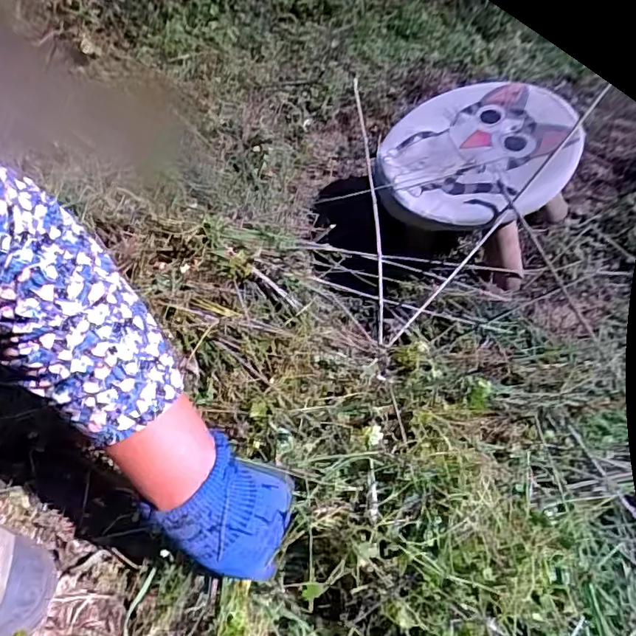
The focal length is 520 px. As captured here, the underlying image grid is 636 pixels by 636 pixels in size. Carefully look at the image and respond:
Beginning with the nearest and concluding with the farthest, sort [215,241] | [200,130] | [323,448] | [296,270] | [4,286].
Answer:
1. [4,286]
2. [323,448]
3. [215,241]
4. [296,270]
5. [200,130]

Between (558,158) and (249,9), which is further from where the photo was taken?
(249,9)

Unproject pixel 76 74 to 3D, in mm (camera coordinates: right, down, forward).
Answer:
(-489, -494, 1063)

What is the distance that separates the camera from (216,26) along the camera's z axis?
113.8 centimetres

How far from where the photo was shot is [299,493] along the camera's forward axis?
440 mm

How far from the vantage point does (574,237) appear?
2.544ft

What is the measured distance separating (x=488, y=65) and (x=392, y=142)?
0.588 meters

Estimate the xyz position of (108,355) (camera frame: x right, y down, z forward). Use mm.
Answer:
(-134, 24, 334)

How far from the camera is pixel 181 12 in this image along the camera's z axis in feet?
3.639

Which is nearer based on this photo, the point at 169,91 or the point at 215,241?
the point at 215,241

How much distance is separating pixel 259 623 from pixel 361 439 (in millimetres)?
177

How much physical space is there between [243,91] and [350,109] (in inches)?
8.19

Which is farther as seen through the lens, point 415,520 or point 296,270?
point 296,270

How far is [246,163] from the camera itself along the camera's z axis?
85.3cm

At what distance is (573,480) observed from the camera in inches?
19.51

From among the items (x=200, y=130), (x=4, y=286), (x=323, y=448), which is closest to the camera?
(x=4, y=286)

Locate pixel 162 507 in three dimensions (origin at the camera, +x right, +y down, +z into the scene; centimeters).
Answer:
(-11.0, 13.4, 37.1)

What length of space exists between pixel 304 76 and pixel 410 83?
221mm

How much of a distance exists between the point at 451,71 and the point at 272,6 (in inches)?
17.30

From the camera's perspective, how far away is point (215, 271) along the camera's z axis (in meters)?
0.589

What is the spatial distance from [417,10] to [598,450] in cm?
121.6

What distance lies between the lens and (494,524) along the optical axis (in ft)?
1.359

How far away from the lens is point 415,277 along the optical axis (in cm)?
72.5
